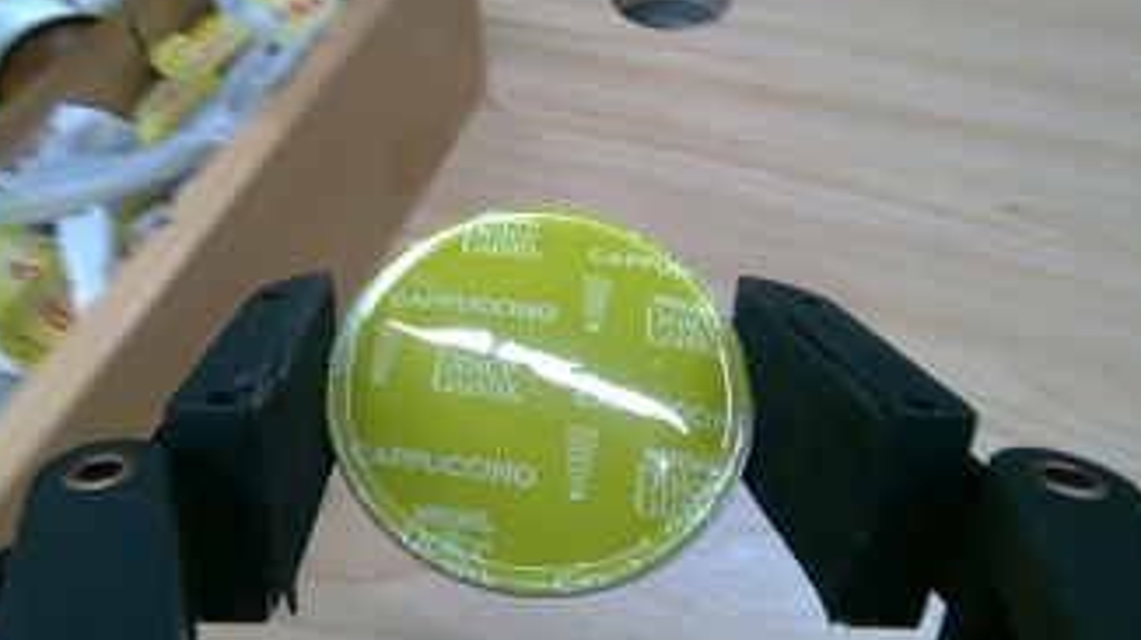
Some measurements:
Input: Reading the image from its left edge, does the white creamer cup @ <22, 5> come later than the yellow-lidded cappuccino capsule @ <540, 389>?
Output: no
Input: Would a gripper moving from the white creamer cup to the yellow-lidded cappuccino capsule @ <540, 389> need to go leftward in the frame?
Output: no
Input: To bring the camera into contact with one of the white creamer cup or the yellow-lidded cappuccino capsule @ <540, 389>, which needs less travel?
Output: the yellow-lidded cappuccino capsule
Input: Suppose the image is a map with north at the bottom. Is the yellow-lidded cappuccino capsule @ <540, 389> north of the white creamer cup?
Output: yes
